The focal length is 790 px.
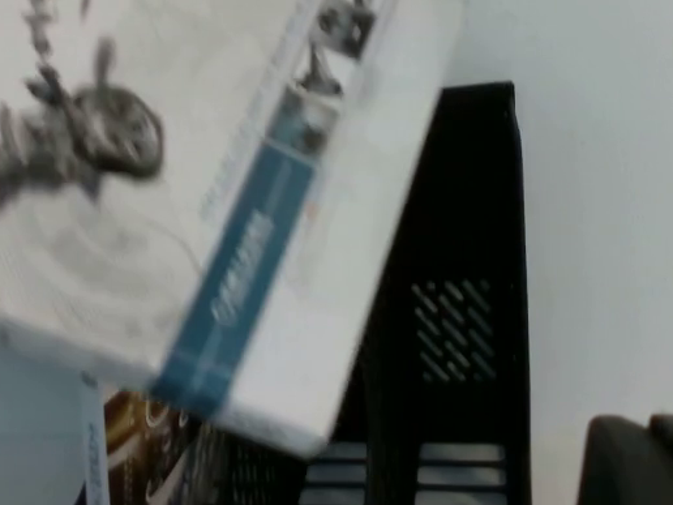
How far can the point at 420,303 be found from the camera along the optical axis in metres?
0.52

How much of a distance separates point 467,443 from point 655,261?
0.586ft

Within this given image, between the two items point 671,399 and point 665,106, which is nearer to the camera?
point 665,106

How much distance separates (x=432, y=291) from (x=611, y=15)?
7.57 inches

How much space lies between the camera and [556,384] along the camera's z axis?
54.6cm

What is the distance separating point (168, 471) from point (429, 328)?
0.20m

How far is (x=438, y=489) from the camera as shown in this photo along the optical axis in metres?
0.53

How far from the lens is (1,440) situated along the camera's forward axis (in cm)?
62.5

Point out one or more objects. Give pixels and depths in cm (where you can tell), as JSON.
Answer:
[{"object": "stand", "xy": [445, 325], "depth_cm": 52.4}, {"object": "book", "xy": [172, 154]}]

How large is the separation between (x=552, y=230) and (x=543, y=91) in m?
0.09

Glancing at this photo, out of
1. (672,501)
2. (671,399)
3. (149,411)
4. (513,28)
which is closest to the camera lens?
(672,501)

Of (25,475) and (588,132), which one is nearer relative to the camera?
(588,132)

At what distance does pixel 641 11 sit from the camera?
0.44 metres

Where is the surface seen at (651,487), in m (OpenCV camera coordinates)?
(0.036, 0.027, 0.092)

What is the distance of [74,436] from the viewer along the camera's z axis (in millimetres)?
619

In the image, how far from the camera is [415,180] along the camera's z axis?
47.6 centimetres

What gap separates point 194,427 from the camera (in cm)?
44.5

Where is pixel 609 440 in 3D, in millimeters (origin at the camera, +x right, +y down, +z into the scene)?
(36, 25, 106)
